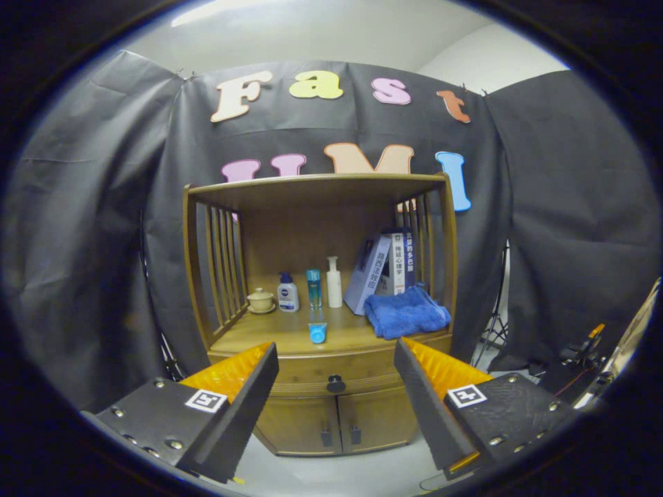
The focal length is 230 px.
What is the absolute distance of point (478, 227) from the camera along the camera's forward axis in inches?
34.21

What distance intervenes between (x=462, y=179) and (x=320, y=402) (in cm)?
108.7

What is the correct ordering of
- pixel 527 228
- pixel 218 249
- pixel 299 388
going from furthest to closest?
pixel 527 228 → pixel 218 249 → pixel 299 388

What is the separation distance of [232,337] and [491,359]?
1.553m

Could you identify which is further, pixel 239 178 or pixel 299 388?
pixel 239 178

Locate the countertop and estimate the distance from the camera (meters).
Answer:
(263, 335), 0.492 meters

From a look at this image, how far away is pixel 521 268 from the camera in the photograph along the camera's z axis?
888 mm

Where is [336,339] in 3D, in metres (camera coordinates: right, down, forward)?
(0.011, 0.232, 0.469)

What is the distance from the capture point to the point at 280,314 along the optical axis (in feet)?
2.149

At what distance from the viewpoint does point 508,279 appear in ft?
3.261

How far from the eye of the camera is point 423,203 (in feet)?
1.856

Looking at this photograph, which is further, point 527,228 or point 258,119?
point 527,228

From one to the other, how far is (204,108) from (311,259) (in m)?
0.939

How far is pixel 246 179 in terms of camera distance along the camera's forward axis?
0.756m

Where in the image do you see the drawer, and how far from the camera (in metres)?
[305,376], 0.396 metres

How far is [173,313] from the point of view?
65.4 centimetres

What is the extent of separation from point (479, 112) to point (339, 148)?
100.8 cm

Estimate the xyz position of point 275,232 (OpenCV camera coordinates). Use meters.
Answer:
(-0.191, -0.062, 0.753)

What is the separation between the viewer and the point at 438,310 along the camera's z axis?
0.443 meters
